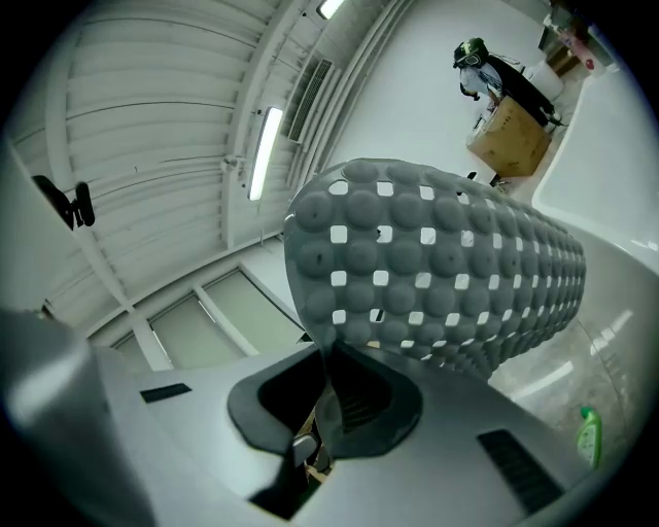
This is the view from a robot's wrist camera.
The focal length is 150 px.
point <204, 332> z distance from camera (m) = 1.59
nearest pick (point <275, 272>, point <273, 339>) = point <273, 339>
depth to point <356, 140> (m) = 2.16
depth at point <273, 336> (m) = 2.00
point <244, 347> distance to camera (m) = 1.59
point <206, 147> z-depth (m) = 1.19
